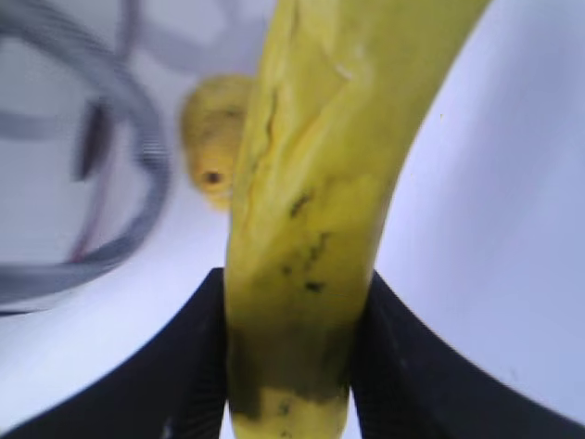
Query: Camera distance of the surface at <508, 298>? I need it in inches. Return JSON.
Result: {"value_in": 10.8}
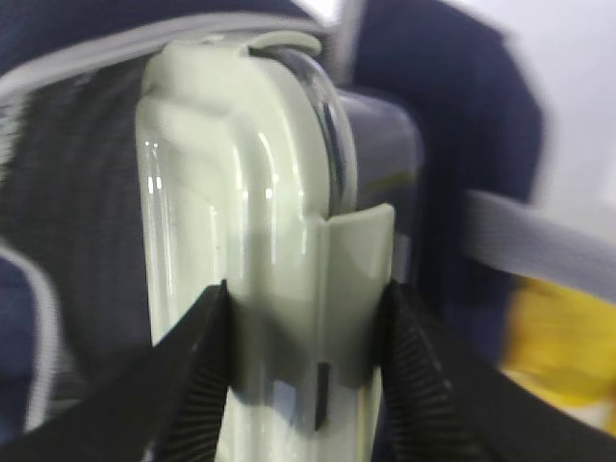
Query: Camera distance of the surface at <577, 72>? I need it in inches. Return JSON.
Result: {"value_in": 11.2}
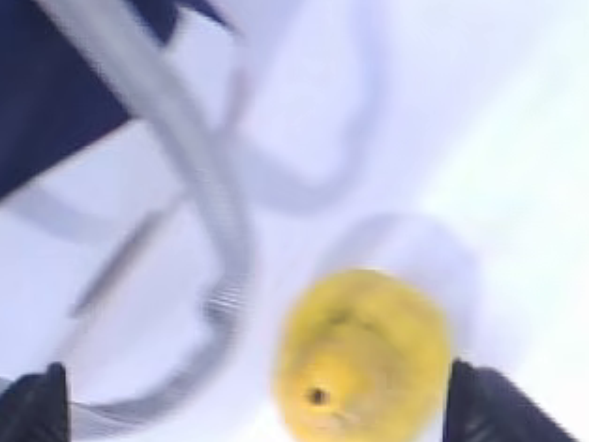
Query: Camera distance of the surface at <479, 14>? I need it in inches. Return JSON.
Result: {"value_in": 14.0}
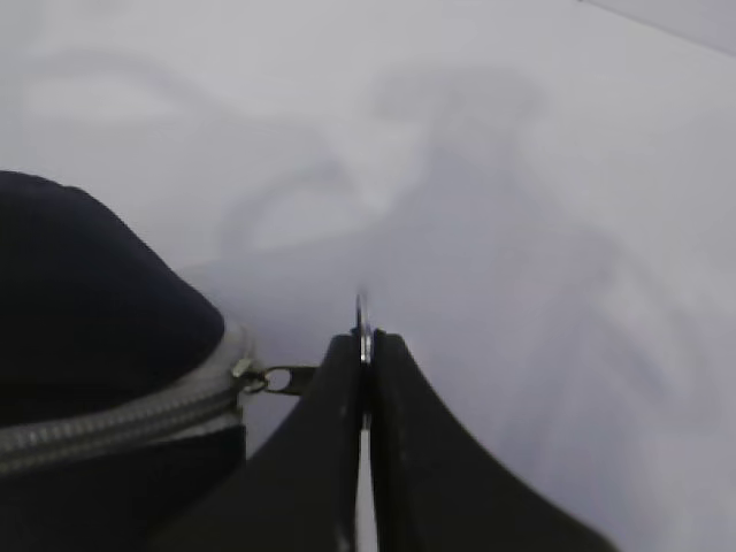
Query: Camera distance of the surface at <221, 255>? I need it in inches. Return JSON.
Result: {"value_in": 10.7}
